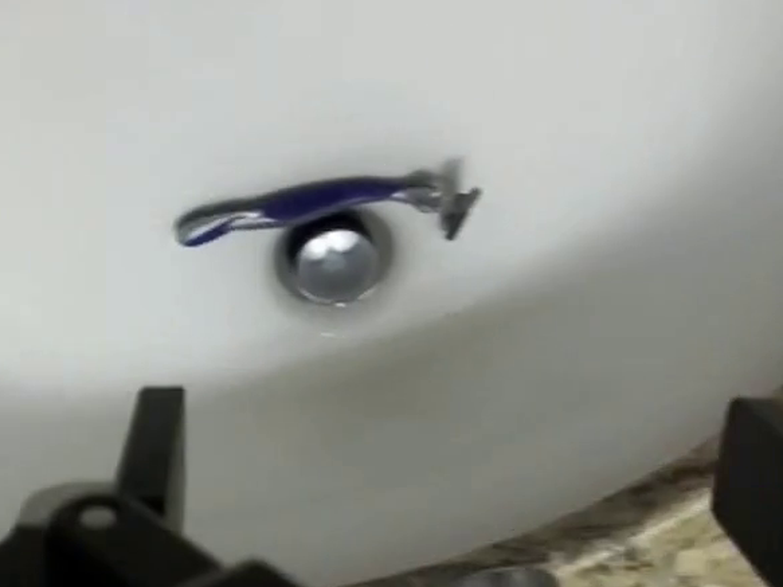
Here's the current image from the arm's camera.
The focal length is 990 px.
Before I do anything, I need to know how wide the chrome drain stopper is. Answer: 5.1 cm.
Say the depth of the chrome drain stopper. Answer: 43.4 cm.
